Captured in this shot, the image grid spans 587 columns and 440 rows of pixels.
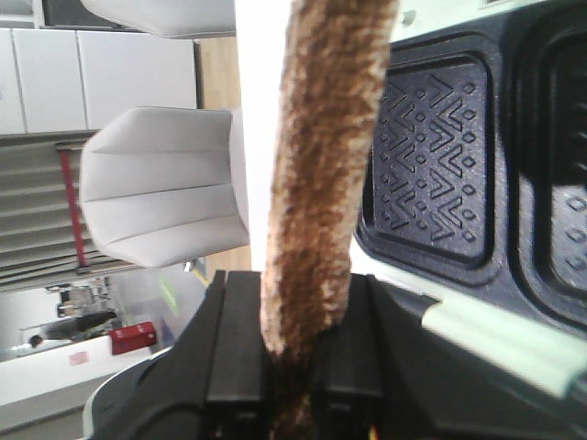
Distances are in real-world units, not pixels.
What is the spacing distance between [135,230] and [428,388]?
142.3 centimetres

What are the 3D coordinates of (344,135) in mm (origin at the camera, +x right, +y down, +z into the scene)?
(8, -11, 75)

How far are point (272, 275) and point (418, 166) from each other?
200 mm

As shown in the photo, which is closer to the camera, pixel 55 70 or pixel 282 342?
pixel 282 342

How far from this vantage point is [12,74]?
8.377ft

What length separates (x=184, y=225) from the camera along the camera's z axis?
1.431 m

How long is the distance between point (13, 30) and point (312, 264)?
3028mm

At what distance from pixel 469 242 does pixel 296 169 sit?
0.611ft

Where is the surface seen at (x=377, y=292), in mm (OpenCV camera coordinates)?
(18, 21, 100)

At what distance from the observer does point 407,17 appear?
0.820 feet

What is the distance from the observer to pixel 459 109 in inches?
9.06

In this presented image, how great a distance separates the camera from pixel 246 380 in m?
0.077

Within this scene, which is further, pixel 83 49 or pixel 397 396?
pixel 83 49

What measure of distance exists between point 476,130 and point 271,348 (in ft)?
0.581

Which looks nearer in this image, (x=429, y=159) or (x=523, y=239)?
(x=523, y=239)

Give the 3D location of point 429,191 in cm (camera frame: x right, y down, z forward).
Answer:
(7.8, -0.5, 25.9)

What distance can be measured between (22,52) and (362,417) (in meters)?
3.035

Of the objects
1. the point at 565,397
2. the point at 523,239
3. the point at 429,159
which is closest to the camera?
the point at 565,397

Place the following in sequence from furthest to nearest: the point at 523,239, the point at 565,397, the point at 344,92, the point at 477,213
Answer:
the point at 477,213, the point at 523,239, the point at 565,397, the point at 344,92

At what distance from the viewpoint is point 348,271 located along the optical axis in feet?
0.283

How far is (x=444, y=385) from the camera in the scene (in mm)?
71

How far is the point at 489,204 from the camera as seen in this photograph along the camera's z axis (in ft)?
0.729

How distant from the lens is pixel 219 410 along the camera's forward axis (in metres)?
0.074
